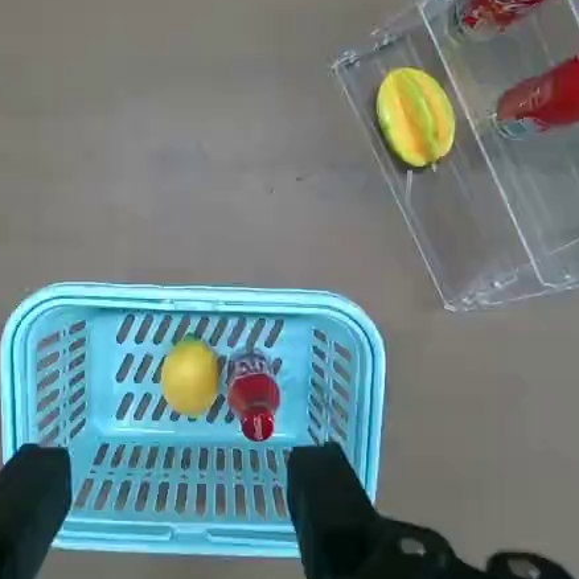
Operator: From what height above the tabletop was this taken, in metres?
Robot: 0.594
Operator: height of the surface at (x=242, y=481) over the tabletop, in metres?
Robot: 0.091
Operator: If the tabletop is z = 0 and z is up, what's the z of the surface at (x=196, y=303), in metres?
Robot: 0.168
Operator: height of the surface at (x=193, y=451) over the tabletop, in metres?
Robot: 0.035
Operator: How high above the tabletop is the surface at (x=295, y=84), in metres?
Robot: 0.000
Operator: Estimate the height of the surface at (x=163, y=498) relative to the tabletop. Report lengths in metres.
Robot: 0.115
